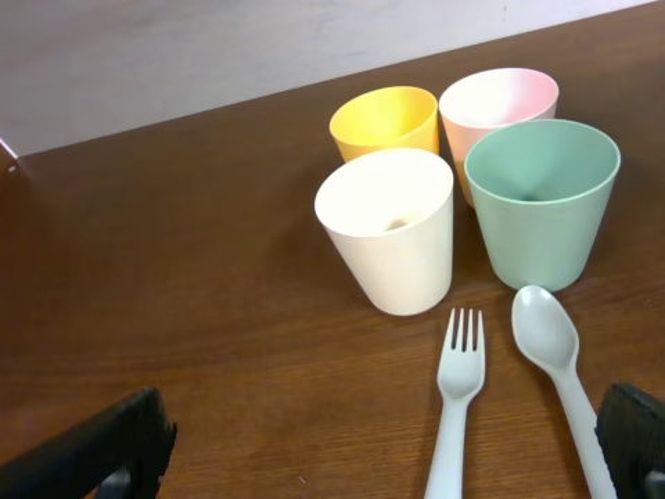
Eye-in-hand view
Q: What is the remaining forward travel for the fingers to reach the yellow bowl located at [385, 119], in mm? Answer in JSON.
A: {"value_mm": 284}
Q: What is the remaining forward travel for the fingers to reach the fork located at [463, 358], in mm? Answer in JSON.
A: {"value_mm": 130}
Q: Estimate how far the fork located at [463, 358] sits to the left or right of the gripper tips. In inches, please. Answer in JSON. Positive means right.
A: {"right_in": 1.6}
